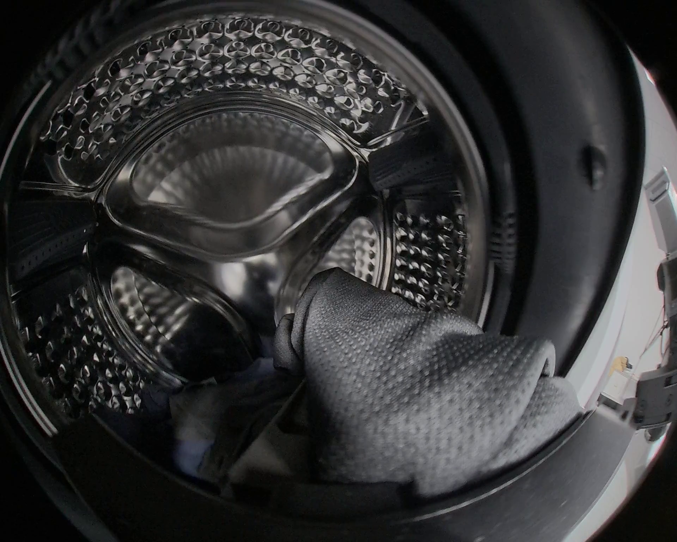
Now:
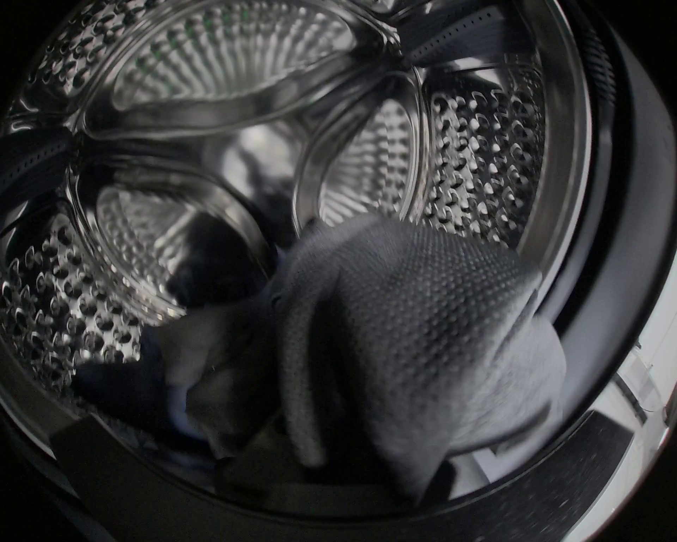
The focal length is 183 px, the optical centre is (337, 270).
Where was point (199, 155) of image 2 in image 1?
[203, 267]
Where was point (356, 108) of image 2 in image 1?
[328, 229]
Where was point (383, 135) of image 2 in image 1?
[352, 244]
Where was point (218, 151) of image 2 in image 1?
[218, 267]
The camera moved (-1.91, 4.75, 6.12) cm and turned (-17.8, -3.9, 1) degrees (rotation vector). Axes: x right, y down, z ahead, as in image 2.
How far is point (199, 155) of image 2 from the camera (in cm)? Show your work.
Same point in image 1: (203, 267)
Lens distortion: too large to triangulate
Estimated depth ≈ 12.6 cm
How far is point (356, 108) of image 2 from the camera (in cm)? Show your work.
Same point in image 1: (328, 229)
Lens distortion: too large to triangulate
Estimated depth ≈ 15.9 cm
